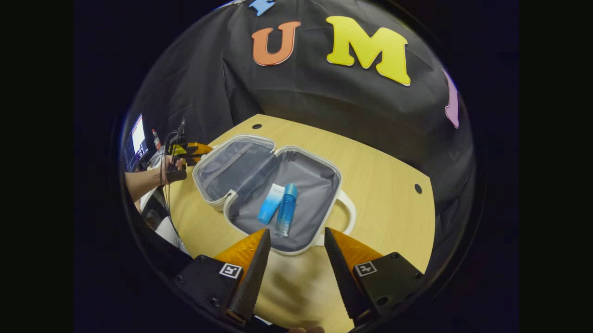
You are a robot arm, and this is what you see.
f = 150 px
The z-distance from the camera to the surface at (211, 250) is 30.3 centimeters.
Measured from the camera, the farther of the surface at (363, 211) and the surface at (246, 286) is the surface at (363, 211).
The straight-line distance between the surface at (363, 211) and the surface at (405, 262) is 34.7 centimeters.
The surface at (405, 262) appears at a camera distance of 6.5 centimeters.
